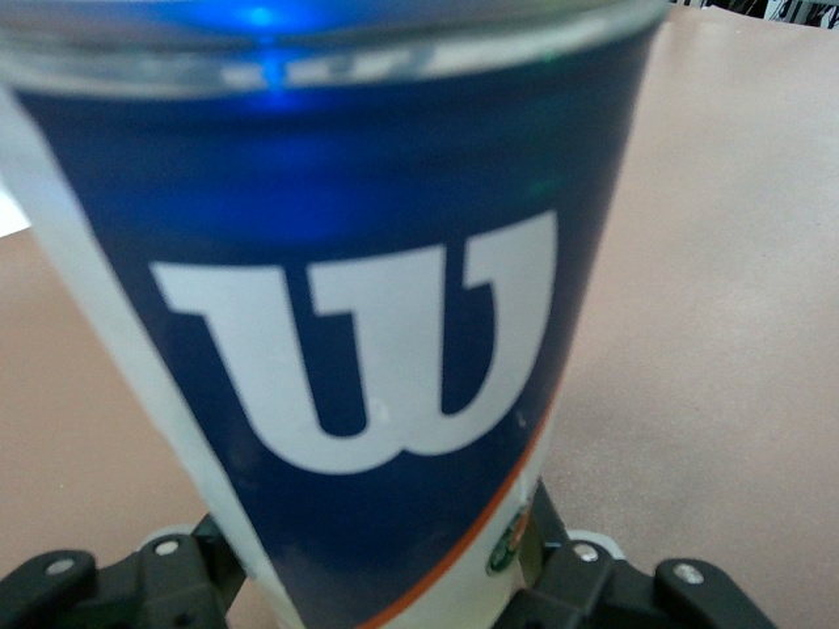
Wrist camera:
Input: Give me the in-plane correction for aiming the gripper at the can at 319,216.
A: left: 0.003 m / up: 0.084 m
B: left: 0.003 m / down: 0.084 m
Output: A: left: 0.003 m / up: 0.084 m
